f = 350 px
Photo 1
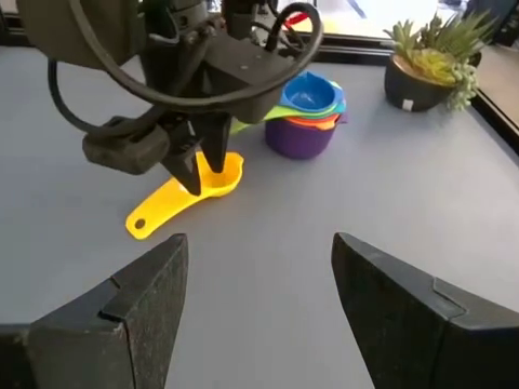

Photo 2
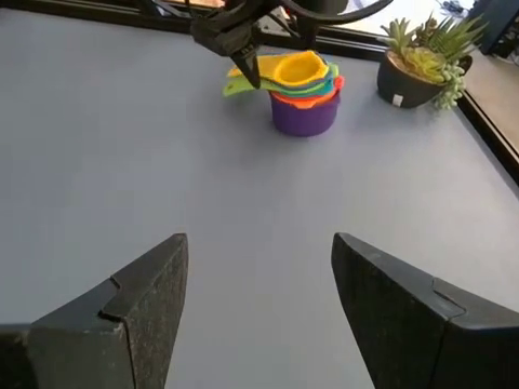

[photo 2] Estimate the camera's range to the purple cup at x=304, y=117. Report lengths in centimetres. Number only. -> 40.5
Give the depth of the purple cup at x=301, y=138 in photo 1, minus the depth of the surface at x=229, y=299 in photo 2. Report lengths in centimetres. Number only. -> 10.0
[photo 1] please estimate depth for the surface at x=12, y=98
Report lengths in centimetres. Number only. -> 41.9
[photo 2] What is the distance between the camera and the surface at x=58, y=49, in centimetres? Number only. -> 46.4
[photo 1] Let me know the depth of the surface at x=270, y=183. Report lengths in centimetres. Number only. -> 38.4
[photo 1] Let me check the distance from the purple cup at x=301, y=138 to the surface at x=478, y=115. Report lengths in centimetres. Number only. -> 32.8
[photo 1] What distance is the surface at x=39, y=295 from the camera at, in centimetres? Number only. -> 26.4
